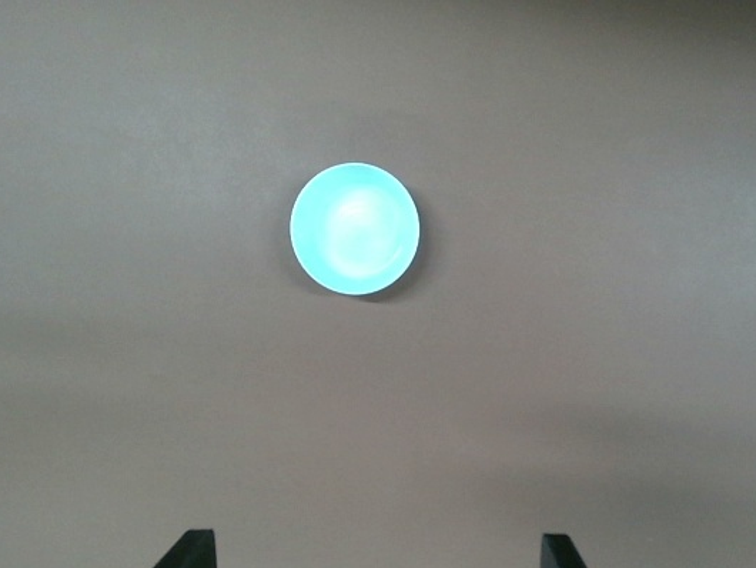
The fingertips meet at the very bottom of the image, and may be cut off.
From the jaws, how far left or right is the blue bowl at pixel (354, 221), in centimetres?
left: 5.1 centimetres
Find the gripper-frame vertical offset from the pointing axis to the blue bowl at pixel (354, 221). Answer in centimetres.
up: 13.6 centimetres
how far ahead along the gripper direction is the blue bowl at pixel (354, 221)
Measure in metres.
approximately 0.405 metres
